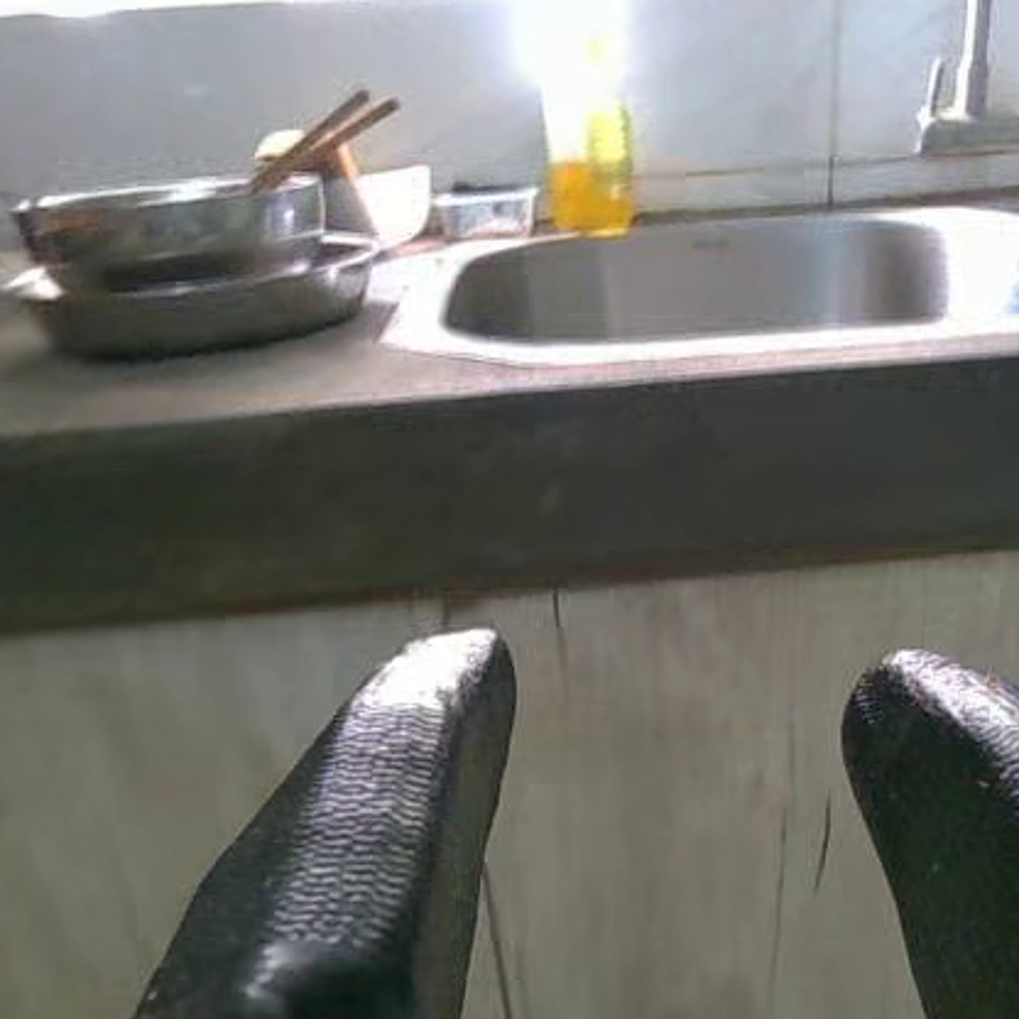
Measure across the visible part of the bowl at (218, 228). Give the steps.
Physical size: about 13.7 cm
Edge pixels: (29, 249), (321, 217)
Size in pixels = sqrt((321 - 29)^2 + (249 - 217)^2) = 294 px
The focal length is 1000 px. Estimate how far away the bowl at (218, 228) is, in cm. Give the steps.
Depth = focal length * physical size / size in pixels = 1000 * 13.7 / 294 = 46.6 cm
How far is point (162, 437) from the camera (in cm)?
36.2
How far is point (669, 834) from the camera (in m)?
0.492
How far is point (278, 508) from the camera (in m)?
0.377
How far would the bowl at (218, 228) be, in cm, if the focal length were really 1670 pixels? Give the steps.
Depth = focal length * physical size / size in pixels = 1670 * 13.7 / 294 = 77.8 cm
